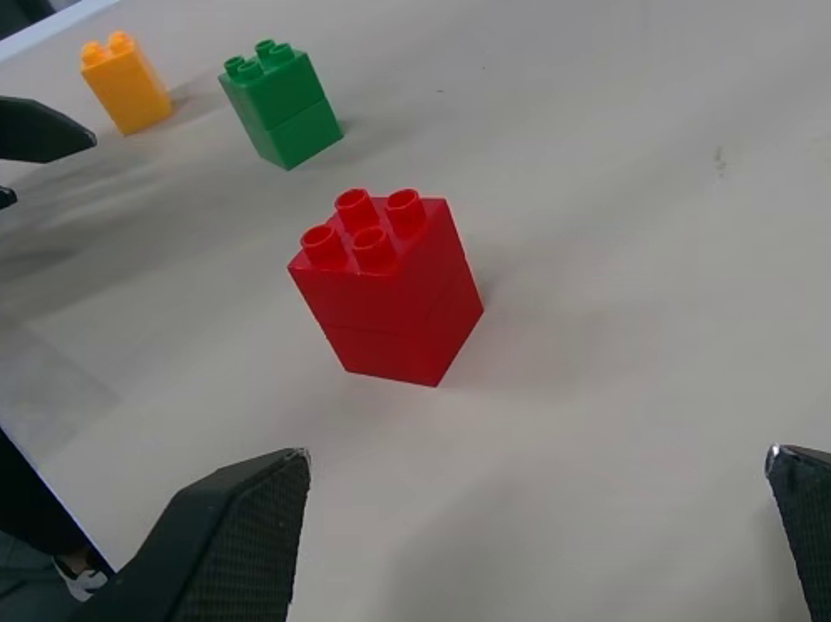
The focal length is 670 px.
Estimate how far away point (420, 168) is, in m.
0.237
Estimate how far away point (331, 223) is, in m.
0.167
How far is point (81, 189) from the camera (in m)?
0.326
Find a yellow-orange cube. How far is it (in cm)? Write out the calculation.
Location: (122, 79)
Edges: (98, 99), (150, 65)
Size in pixels = √((150 − 98)² + (99 − 65)²) = 62 px
True size ≈ 3.3 cm
Depth = focal length × true size / size in pixels = 670 × 3.3 / 62 = 35.7 cm
